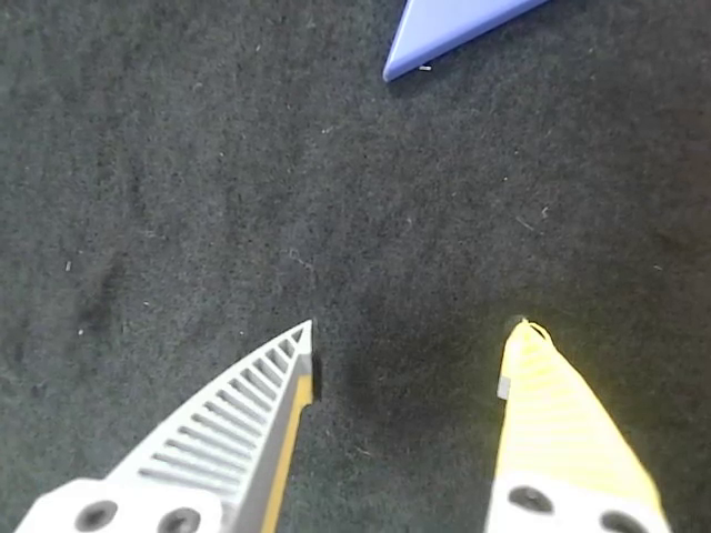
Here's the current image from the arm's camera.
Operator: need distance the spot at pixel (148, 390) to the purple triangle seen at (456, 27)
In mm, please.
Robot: 133mm
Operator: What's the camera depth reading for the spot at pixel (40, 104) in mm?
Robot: 152mm
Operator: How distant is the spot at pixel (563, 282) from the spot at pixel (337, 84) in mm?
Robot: 83mm
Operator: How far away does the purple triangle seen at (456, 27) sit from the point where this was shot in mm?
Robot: 134mm
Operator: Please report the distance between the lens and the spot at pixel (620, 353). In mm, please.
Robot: 134mm
